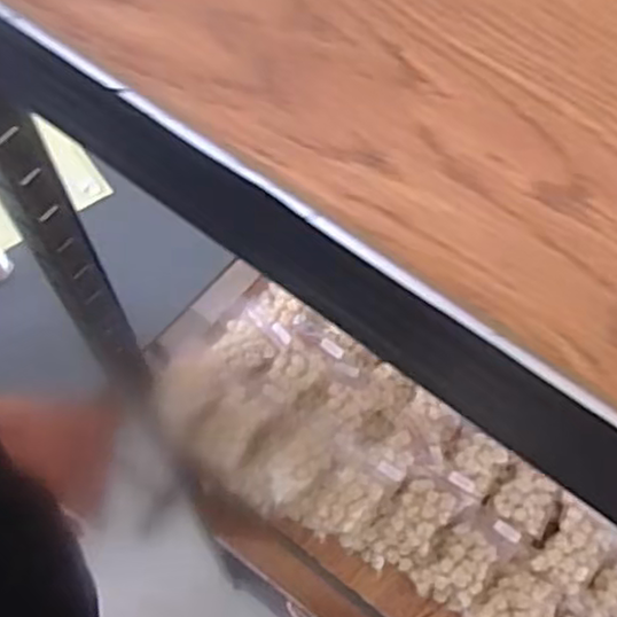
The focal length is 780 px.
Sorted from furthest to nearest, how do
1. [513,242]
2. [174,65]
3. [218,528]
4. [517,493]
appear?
1. [218,528]
2. [517,493]
3. [174,65]
4. [513,242]

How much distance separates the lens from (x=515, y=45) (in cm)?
20.2

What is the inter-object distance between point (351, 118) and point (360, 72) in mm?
14

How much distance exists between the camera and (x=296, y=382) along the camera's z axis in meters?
0.599

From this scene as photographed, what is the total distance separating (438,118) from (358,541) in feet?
1.414

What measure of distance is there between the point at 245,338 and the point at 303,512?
0.142 metres

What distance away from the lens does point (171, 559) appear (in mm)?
1324

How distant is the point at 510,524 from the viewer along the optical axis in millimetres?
551

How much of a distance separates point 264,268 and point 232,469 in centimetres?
38.1

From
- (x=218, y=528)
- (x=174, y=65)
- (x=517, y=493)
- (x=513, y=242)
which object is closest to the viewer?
(x=513, y=242)

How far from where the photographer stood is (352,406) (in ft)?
1.948

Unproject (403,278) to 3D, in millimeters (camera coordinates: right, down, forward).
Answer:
(21, -7, 177)

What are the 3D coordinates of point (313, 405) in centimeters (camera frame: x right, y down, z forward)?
(0.4, 7.6, 60.4)

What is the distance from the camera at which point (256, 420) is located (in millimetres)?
580

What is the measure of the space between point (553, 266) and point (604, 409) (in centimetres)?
3.4

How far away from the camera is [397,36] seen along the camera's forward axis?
8.03 inches

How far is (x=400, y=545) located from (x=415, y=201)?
1.385 ft

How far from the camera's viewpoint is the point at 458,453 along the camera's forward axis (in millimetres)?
581

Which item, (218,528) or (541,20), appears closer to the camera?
(541,20)

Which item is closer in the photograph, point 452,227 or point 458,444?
point 452,227

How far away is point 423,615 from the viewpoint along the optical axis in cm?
55.0

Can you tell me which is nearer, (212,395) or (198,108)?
(198,108)

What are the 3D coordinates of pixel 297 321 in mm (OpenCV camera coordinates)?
(-9, 11, 616)
